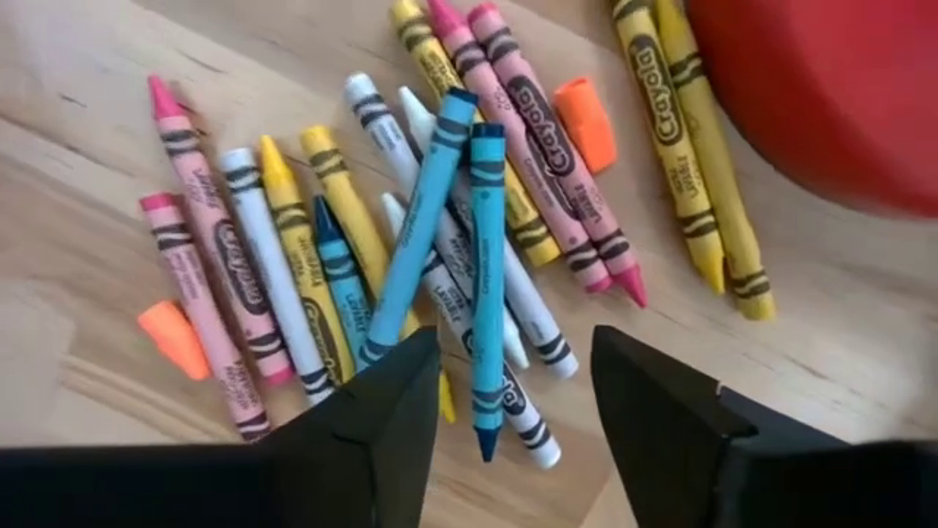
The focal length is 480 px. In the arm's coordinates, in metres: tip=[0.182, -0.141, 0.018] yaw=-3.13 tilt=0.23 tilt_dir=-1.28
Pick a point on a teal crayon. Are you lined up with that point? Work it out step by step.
Teal crayon: pixel (487, 153)
Going straight down, the gripper lands at: (521, 316)
Gap right in the image: about -0.009 m
Gap up in the image: about 0.044 m
Image right, in the arm's axes = (cos(yaw), sin(yaw)) = (cos(-3.13), sin(-3.13)) = (-1.000, -0.012)
Image up, in the arm's axes = (-sin(yaw), cos(yaw)) = (0.012, -1.000)
Move = gap right * image right + gap up * image up = -0.009 * (-1.000, -0.012) + 0.044 * (0.012, -1.000) = (0.010, -0.044) m
New position = tip + move = (0.182, -0.141) + (0.010, -0.044) = (0.192, -0.185) m
Distance to move = sqrt(0.010^2 + (-0.044)^2) = 0.045 m
Lined up (within 0.02 m)? 0.045 >= 0.02, so no
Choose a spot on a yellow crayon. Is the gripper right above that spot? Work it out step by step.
Yellow crayon: pixel (532, 235)
Going straight down, the gripper lands at: (521, 316)
Gap right in the image: about 0.002 m
Gap up in the image: about 0.023 m
Image right, in the arm's axes = (cos(yaw), sin(yaw)) = (cos(-3.13), sin(-3.13)) = (-1.000, -0.012)
Image up, in the arm's axes = (-sin(yaw), cos(yaw)) = (0.012, -1.000)
Move = gap right * image right + gap up * image up = 0.002 * (-1.000, -0.012) + 0.023 * (0.012, -1.000) = (-0.002, -0.023) m
New position = tip + move = (0.182, -0.141) + (-0.002, -0.023) = (0.180, -0.164) m
Distance to move = sqrt((-0.002)^2 + (-0.023)^2) = 0.023 m
Lined up (within 0.02 m)? 0.023 >= 0.02, so no
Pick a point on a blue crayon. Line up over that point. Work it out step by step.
Blue crayon: pixel (458, 110)
Going straight down, the gripper lands at: (521, 316)
Gap right in the image: about -0.017 m
Gap up in the image: about 0.054 m
Image right, in the arm's axes = (cos(yaw), sin(yaw)) = (cos(-3.13), sin(-3.13)) = (-1.000, -0.012)
Image up, in the arm's axes = (-sin(yaw), cos(yaw)) = (0.012, -1.000)
Move = gap right * image right + gap up * image up = -0.017 * (-1.000, -0.012) + 0.054 * (0.012, -1.000) = (0.018, -0.054) m
New position = tip + move = (0.182, -0.141) + (0.018, -0.054) = (0.200, -0.195) m
Distance to move = sqrt(0.018^2 + (-0.054)^2) = 0.057 m
Lined up to begin with (within 0.02 m)? 0.057 >= 0.02, so no
